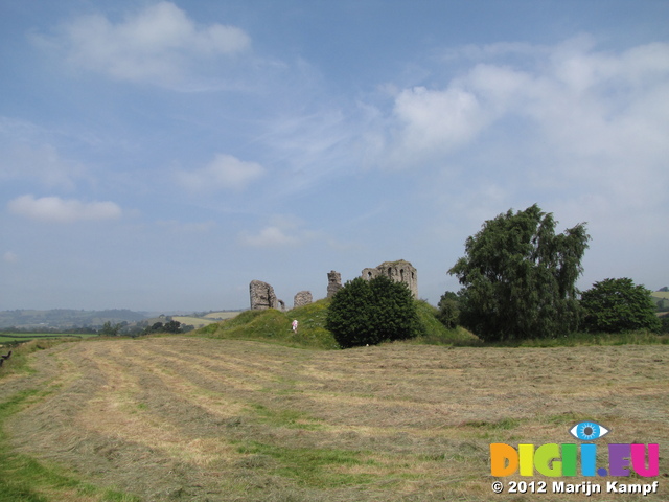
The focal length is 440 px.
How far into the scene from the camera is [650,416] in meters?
7.68

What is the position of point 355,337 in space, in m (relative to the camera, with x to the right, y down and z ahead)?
(1.30, 5.23, 26.67)

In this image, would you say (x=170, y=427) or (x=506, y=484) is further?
(x=170, y=427)

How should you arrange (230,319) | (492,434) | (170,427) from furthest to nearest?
(230,319)
(170,427)
(492,434)

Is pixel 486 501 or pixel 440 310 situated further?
pixel 440 310

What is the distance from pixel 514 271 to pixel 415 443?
700 inches

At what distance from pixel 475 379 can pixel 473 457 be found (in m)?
7.12

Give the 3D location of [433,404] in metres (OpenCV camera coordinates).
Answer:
(2.19, 3.39, 9.73)

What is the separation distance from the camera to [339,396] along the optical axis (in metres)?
11.1

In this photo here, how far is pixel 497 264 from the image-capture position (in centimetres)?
2384

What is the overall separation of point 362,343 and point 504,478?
21.6m

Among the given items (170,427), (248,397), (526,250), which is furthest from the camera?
(526,250)

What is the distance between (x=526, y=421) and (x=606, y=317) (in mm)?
24347

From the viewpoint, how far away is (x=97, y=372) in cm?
1645

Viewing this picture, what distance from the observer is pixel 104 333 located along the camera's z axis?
69.0 meters

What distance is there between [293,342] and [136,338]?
15.7 m

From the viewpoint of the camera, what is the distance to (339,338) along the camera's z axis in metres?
27.3

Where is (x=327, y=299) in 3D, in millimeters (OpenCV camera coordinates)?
(-618, 4420, 39969)

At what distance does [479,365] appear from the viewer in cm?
1571

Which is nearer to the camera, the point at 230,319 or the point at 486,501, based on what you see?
the point at 486,501

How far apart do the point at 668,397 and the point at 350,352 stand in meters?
14.6

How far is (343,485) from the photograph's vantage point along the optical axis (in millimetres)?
5438

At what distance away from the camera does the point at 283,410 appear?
9781mm
